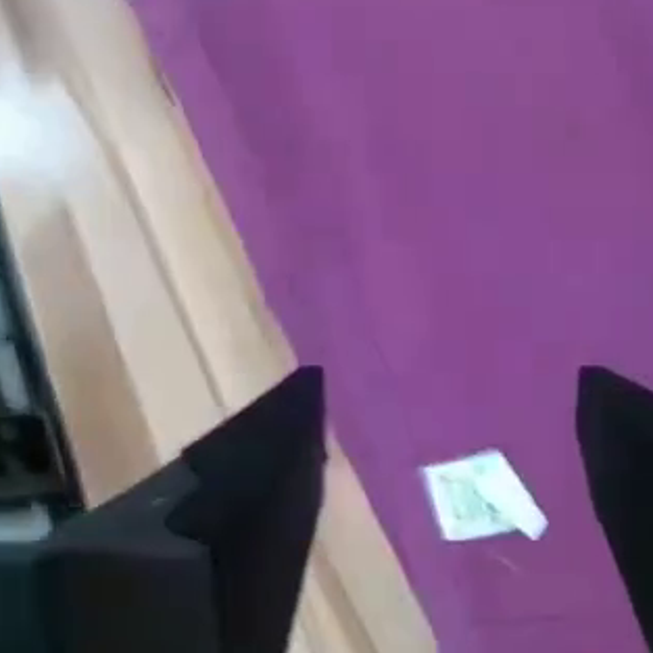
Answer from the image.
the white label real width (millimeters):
35
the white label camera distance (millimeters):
234
